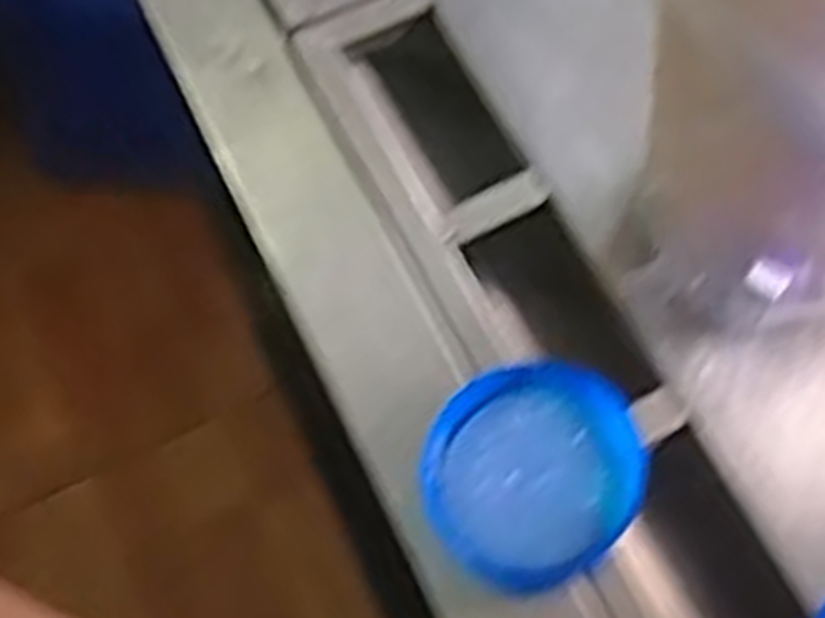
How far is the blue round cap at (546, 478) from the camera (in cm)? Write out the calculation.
Edges: (531, 361), (531, 595)
True size ≈ 13.8 cm
Size in pixels = 595 − 361 = 234 px
Focal length ≈ 1350 px
Depth = focal length × true size / size in pixels = 1350 × 13.8 / 234 = 79.6 cm
